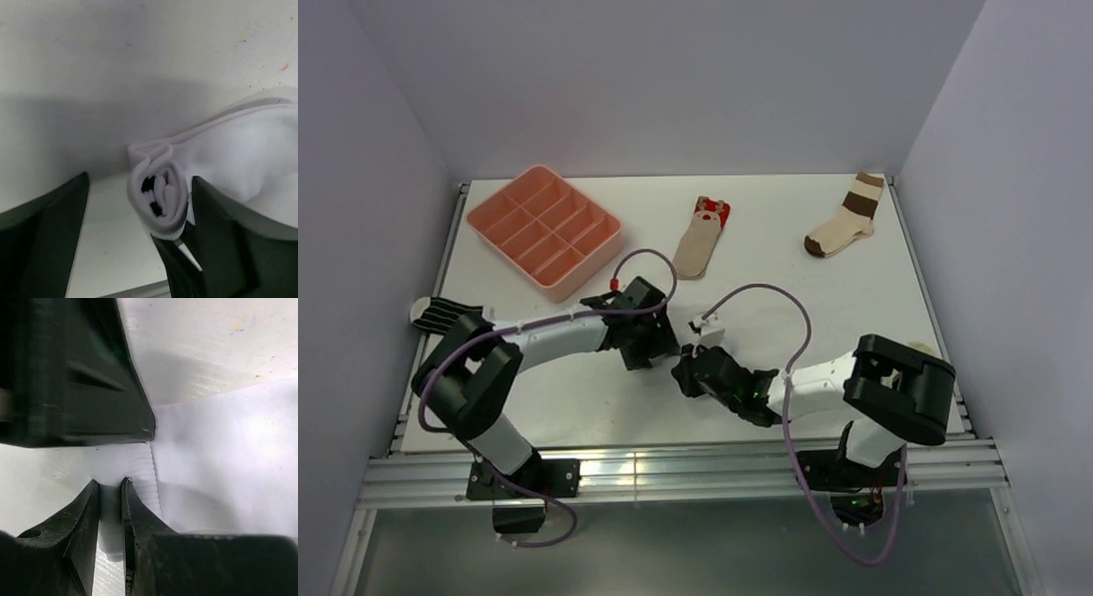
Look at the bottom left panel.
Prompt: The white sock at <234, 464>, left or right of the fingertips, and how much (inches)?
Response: Should be 2.8 inches to the right.

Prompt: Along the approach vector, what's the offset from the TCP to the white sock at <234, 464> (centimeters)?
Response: The white sock at <234, 464> is 1.1 centimeters ahead.

